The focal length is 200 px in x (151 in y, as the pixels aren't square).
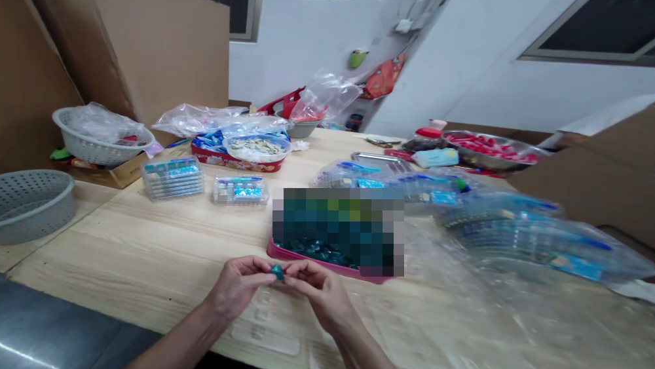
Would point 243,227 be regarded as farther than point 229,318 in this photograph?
Yes

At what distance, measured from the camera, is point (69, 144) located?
0.946 feet

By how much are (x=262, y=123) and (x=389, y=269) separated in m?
0.75

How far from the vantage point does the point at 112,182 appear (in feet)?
1.30

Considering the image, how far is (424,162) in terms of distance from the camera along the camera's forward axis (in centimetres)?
106.2

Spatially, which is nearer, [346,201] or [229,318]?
[229,318]

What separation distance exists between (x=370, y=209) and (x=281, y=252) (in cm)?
34.4

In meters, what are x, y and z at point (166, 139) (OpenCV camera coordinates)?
(-0.592, -0.236, 0.629)

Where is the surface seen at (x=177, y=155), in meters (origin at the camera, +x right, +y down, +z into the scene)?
(-0.534, -0.143, 0.624)

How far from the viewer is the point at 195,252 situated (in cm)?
37.2

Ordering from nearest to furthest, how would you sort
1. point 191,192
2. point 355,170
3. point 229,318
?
point 229,318
point 191,192
point 355,170

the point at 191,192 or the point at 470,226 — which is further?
the point at 470,226

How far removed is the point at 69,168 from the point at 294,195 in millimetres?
689

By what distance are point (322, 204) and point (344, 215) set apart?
72mm

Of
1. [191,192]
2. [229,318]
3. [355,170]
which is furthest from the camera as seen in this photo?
[355,170]

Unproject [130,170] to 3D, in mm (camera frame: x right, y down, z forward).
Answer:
(-547, -53, 431)

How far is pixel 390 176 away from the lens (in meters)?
0.68

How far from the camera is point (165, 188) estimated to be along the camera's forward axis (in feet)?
1.35

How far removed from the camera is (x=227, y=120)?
74.6 centimetres

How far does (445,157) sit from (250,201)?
836 mm

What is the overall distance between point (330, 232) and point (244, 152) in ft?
1.37

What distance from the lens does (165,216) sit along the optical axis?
409 mm

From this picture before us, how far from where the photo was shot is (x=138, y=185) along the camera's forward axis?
44.8 centimetres
